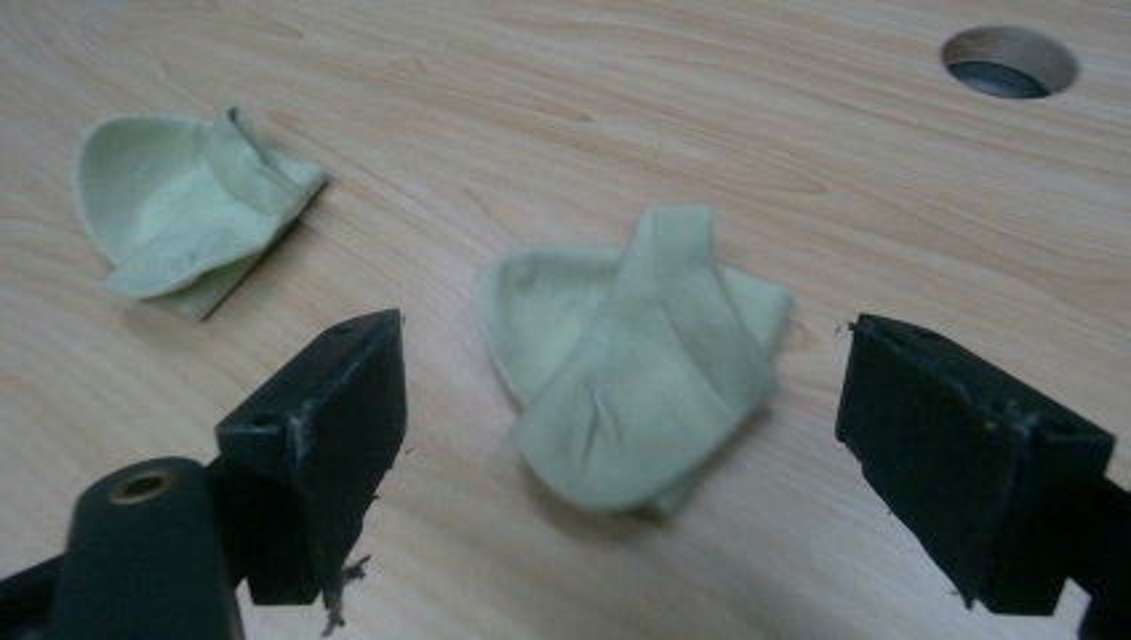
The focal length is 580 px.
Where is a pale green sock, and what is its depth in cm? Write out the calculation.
Position in the image: (193, 193)
Opposite edges: (113, 263), (243, 117)
Span in pixels = sqrt((243 - 113)**2 + (263 - 117)**2) = 195 px
True span ~ 7.6 cm
Depth = focal length * true span / span in pixels = 580 * 7.6 / 195 = 22.6 cm
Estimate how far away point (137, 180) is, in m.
0.242
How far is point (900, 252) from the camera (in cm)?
19.7
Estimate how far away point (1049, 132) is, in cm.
22.1
